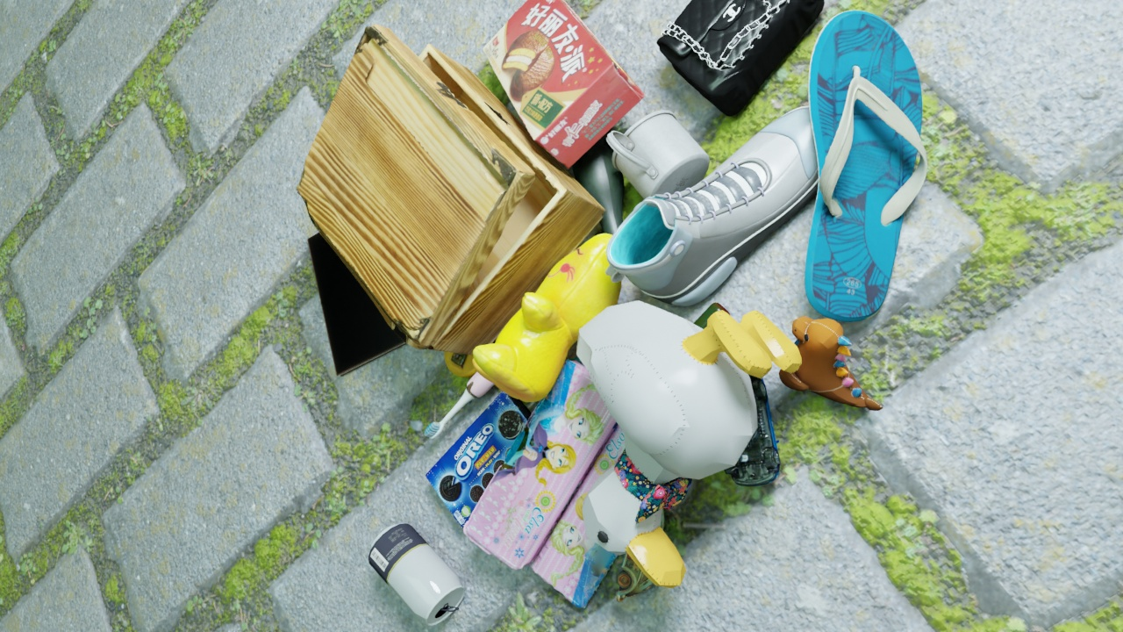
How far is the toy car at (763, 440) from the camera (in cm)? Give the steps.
Edges: (762, 380), (734, 482)
True size ~ 10.5 cm
Size in the image = sqrt((762 - 734)**2 + (482 - 380)**2) = 106 px
Focal length ~ 810 px
Depth = focal length * true size / size in the image = 810 * 10.5 / 106 = 80.2 cm
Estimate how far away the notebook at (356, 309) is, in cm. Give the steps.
Edges: (311, 236), (372, 361)
True size ~ 18.7 cm
Size in the image = sqrt((372 - 311)**2 + (361 - 236)**2) = 139 px
Depth = focal length * true size / size in the image = 810 * 18.7 / 139 = 109.0 cm
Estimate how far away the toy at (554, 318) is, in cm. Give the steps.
Edges: (611, 234), (481, 375)
True size ~ 20.0 cm
Size in the image = sqrt((611 - 481)**2 + (375 - 234)**2) = 192 px
Depth = focal length * true size / size in the image = 810 * 20.0 / 192 = 84.4 cm
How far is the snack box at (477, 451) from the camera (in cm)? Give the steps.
Edges: (524, 405), (444, 504)
True size ~ 14.8 cm
Size in the image = sqrt((524 - 444)**2 + (504 - 405)**2) = 127 px
Depth = focal length * true size / size in the image = 810 * 14.8 / 127 = 94.4 cm
